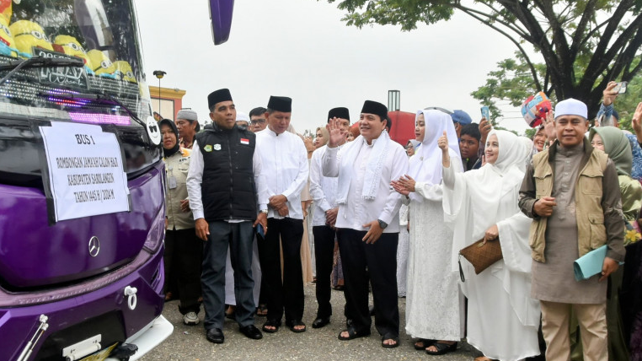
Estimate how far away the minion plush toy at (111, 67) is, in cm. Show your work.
Edge pixels: (87, 51), (136, 81)
Actual size ≈ 29.2 cm
Apparent size = √((136 - 87)² + (81 - 51)²) = 57 px
Focal length ≈ 640 px
Distance = focal length × actual size / apparent size = 640 × 29.2 / 57 = 327.9 cm
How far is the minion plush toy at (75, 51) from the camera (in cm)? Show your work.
Edge pixels: (52, 43), (94, 73)
Actual size ≈ 24.2 cm
Apparent size = √((94 - 52)² + (73 - 43)²) = 52 px
Distance = focal length × actual size / apparent size = 640 × 24.2 / 52 = 297.8 cm
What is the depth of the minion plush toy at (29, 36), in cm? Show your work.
Edge pixels: (17, 20), (30, 57)
Actual size ≈ 17.3 cm
Apparent size = √((30 - 17)² + (57 - 20)²) = 39 px
Distance = focal length × actual size / apparent size = 640 × 17.3 / 39 = 283.9 cm
